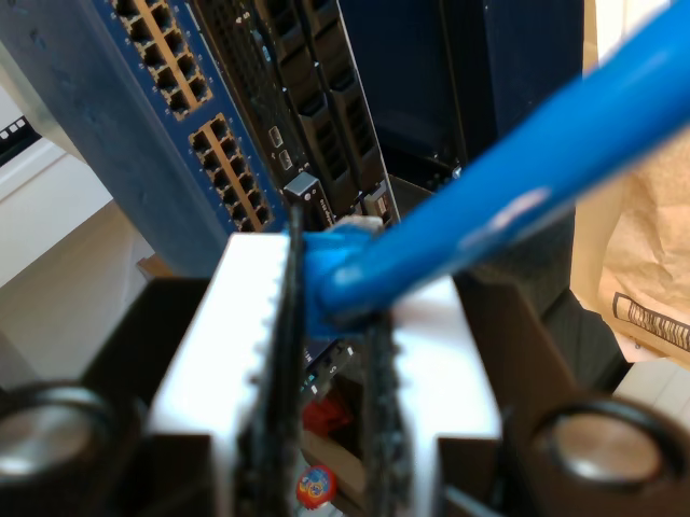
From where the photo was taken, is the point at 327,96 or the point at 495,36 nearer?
the point at 327,96

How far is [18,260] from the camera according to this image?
2.528 m

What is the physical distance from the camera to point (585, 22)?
16.21 inches

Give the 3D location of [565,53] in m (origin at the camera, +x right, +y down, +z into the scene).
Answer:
(0.154, -0.148, 0.481)

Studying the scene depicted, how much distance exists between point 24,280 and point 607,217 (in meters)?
2.686

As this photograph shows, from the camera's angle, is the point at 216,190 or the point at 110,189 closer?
the point at 216,190

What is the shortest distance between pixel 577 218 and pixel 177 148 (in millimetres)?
322

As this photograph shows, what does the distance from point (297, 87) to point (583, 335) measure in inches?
46.20

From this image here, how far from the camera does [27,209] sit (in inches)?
97.41

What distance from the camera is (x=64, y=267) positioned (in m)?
2.815

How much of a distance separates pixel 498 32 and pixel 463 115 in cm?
9.0

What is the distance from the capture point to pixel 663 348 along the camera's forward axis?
0.533 metres

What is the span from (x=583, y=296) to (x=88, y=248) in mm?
2666

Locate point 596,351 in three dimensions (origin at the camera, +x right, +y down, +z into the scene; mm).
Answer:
(603, 236, 1635)

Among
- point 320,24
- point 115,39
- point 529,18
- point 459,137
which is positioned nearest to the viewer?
point 115,39

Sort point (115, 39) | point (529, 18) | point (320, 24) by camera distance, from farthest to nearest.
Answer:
point (529, 18)
point (320, 24)
point (115, 39)

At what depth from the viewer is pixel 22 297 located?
273.0 cm

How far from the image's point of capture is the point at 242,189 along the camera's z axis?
40.1 centimetres

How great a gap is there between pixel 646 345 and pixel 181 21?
439mm

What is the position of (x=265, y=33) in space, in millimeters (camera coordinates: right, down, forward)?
(-48, -122, 362)

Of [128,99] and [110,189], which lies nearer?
[128,99]

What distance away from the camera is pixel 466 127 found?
0.597m

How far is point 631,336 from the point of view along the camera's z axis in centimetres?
55.5
